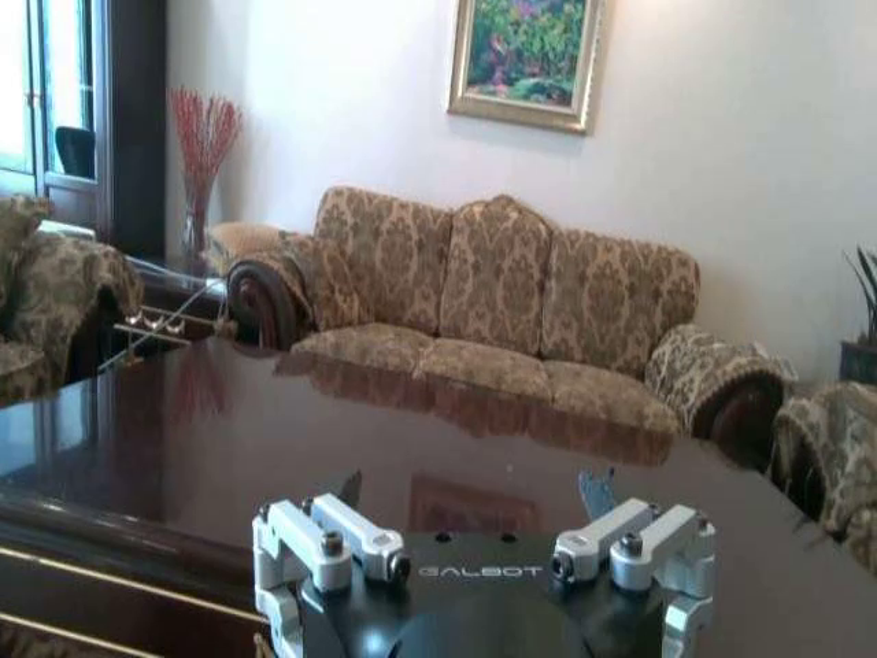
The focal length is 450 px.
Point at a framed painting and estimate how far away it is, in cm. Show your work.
Position in the image: (525, 54)
Endpoints: (456, 50), (595, 67)
Size in the image = √((595 - 456)² + (67 - 50)²) = 140 px
Actual size ≈ 78.4 cm
Depth = focal length · actual size / size in the image = 450 · 78.4 / 140 = 252.0 cm
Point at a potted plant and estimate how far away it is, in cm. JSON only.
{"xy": [857, 355], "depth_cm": 224.5}
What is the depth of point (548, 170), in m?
2.593
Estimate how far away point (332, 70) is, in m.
2.695
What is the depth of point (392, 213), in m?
2.445
